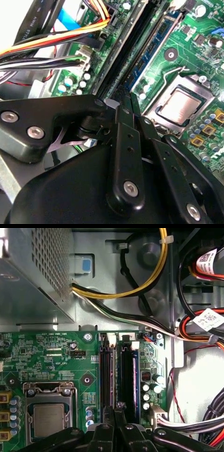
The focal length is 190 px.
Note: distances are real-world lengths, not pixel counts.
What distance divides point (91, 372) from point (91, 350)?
0.074ft

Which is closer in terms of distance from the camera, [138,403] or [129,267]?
[138,403]

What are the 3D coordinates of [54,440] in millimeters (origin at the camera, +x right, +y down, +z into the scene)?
(-27, 47, 84)

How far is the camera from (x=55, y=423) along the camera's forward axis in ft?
0.577

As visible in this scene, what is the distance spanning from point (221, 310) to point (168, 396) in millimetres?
105

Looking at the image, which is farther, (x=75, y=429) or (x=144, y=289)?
(x=144, y=289)

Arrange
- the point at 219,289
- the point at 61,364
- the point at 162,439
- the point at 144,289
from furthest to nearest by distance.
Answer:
the point at 219,289 > the point at 61,364 > the point at 144,289 > the point at 162,439

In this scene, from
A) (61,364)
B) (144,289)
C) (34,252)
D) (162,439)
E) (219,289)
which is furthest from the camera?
(219,289)

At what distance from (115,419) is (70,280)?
120 millimetres

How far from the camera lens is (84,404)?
0.605ft

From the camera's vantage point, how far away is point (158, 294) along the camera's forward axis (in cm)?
20.4

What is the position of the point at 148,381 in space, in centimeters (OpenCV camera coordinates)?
(3.6, 4.1, 18.4)

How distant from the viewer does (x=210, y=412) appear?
6.00 inches

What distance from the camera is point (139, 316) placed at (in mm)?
189

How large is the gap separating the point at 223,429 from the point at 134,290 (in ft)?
0.418

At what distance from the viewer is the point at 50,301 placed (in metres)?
0.093

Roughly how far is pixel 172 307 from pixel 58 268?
0.133m

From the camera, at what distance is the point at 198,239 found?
16.2 centimetres

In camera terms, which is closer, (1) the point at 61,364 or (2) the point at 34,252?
(2) the point at 34,252

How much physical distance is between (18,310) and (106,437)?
0.092 m

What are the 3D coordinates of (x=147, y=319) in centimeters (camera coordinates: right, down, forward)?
(3.5, -2.0, 18.8)

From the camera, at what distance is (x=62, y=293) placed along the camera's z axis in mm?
123

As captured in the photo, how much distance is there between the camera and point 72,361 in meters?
0.184
